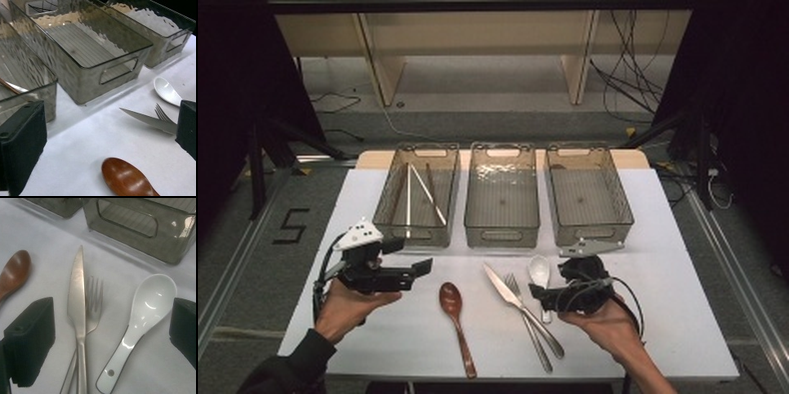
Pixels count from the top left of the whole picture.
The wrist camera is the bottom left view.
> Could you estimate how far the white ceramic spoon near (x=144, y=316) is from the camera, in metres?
0.199
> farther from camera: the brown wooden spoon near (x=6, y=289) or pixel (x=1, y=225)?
pixel (x=1, y=225)
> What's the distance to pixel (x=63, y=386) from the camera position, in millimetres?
175
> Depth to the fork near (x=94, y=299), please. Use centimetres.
21.8
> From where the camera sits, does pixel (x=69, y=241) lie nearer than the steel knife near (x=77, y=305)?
No
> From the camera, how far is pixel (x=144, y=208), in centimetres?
18.3
